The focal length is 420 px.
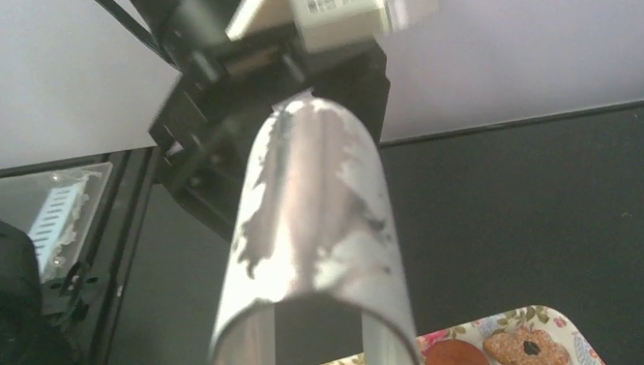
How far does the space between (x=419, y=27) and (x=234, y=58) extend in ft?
1.289

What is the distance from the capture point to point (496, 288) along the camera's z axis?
1.161 feet

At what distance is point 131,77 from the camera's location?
49.8 cm

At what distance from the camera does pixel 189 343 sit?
1.122 feet

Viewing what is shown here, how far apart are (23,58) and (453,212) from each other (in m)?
0.504

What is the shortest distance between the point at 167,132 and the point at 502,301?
0.970 feet

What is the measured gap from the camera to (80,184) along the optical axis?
0.507 metres

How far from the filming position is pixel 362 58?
0.683 ft

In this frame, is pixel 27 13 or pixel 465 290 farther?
pixel 27 13

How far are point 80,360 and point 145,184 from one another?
227 mm

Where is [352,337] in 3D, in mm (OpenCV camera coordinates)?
(24, 124, 332)

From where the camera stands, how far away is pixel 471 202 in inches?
16.95

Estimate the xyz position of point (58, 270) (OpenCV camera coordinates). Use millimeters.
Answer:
(-261, 87, 406)

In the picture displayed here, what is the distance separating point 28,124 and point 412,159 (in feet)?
1.577

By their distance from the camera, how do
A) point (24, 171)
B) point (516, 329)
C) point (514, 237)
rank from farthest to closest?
point (24, 171) → point (514, 237) → point (516, 329)

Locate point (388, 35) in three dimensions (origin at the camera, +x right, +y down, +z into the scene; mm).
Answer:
(79, -175, 502)

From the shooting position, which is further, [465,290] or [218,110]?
[465,290]

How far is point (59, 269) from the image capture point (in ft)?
1.335

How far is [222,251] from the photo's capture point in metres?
0.414

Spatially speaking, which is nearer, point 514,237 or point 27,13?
point 514,237

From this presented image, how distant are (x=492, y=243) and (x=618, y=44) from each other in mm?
361

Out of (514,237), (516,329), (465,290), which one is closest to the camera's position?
(516,329)

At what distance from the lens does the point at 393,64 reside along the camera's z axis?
0.526 metres
